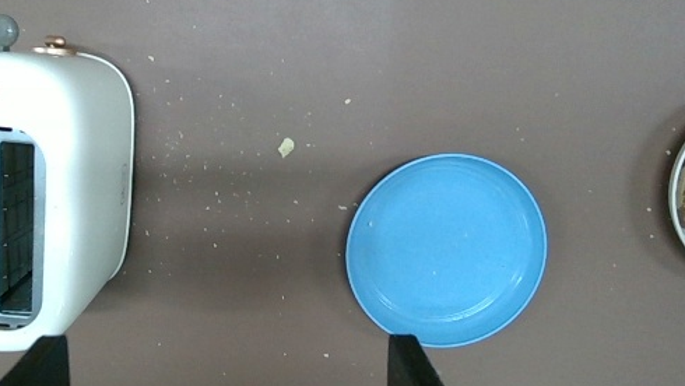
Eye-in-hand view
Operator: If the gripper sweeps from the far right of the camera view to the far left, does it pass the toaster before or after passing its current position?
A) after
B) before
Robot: A) after
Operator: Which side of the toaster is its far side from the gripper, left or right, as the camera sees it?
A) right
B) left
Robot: B) left
